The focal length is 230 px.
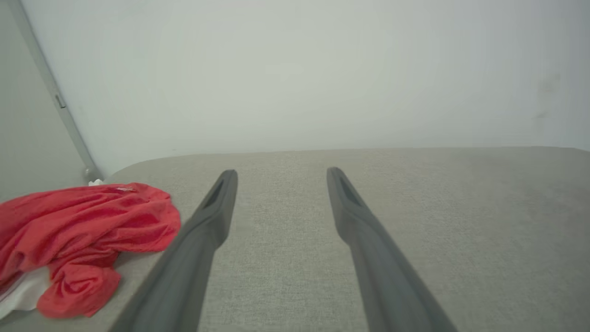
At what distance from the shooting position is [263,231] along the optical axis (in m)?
0.28

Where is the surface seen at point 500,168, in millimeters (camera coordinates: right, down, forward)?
(372, 17, 388)

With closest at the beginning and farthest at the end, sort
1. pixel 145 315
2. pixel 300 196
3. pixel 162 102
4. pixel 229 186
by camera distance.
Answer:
pixel 145 315 → pixel 229 186 → pixel 300 196 → pixel 162 102

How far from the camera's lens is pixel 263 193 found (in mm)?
343

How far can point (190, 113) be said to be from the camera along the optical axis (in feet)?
2.09

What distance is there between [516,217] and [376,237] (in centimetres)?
34.3

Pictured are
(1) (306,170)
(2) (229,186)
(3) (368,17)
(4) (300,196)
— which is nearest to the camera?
(2) (229,186)

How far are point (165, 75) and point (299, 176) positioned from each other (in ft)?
1.57

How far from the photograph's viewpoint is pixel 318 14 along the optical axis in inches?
20.91

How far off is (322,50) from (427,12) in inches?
10.46

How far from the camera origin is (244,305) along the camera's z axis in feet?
0.66

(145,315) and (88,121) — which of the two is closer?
(145,315)

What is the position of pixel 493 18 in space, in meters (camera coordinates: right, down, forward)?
(0.506, -0.354, 0.533)

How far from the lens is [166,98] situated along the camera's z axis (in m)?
0.62

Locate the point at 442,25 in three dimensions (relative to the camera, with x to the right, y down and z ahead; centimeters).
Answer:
(37.2, -33.3, 54.1)

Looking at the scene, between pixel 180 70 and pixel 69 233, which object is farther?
pixel 180 70

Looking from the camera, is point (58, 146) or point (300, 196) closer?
point (300, 196)

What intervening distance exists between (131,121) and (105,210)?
0.53 metres

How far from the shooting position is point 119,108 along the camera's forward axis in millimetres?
630

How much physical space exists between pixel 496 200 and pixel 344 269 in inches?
10.15

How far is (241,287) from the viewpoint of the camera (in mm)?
217

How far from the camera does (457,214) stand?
28.9 centimetres

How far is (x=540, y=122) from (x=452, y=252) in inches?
29.75
